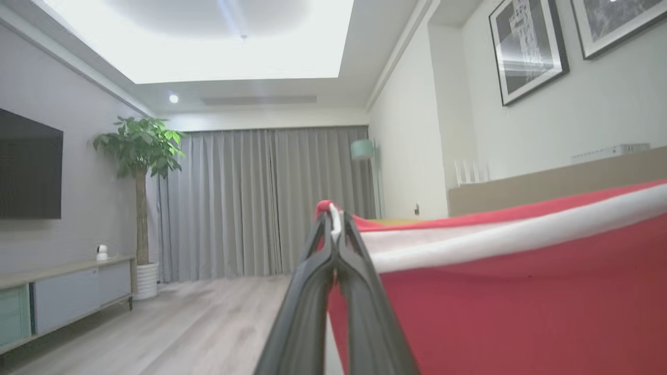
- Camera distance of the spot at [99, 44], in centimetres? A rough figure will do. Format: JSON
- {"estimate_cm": 207}
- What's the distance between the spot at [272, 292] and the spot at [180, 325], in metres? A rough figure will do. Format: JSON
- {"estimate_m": 0.92}
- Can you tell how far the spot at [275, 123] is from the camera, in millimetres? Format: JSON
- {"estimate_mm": 3618}
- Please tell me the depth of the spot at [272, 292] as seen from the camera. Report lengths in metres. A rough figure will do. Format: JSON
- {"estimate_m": 2.66}
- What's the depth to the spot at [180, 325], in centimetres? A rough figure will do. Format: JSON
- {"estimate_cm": 190}
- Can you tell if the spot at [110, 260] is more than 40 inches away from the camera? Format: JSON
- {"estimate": true}
